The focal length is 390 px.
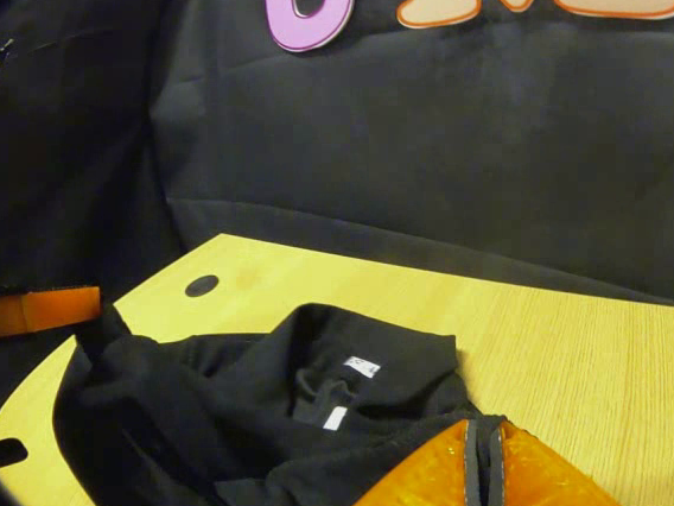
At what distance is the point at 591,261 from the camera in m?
0.439

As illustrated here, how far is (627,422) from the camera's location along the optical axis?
18.9 cm

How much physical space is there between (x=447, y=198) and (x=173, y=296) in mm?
438

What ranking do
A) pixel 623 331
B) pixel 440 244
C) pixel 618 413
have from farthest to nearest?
pixel 440 244 → pixel 623 331 → pixel 618 413

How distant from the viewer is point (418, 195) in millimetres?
590

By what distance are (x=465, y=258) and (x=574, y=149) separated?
25.5 centimetres

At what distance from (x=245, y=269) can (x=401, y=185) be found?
0.913 feet

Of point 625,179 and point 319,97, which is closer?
point 625,179

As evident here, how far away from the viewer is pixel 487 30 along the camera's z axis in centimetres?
40.8

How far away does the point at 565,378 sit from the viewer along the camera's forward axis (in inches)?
9.74

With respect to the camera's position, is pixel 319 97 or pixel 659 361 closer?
pixel 659 361

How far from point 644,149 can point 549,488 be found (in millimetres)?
452

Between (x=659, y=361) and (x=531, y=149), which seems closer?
(x=659, y=361)

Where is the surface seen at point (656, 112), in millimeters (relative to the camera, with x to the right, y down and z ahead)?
(340, -200, 309)

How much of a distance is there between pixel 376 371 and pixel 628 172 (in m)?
0.387

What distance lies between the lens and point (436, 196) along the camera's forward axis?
56.9 centimetres

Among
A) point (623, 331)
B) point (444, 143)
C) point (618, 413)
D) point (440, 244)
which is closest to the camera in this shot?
point (618, 413)

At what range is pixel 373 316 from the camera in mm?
394

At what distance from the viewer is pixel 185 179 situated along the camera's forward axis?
1051 mm

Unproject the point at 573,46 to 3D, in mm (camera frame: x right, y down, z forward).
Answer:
(249, -293, 344)

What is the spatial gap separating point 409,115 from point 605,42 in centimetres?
29.8

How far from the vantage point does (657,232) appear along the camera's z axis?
14.16 inches

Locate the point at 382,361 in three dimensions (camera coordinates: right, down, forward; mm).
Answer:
(34, 97, 300)
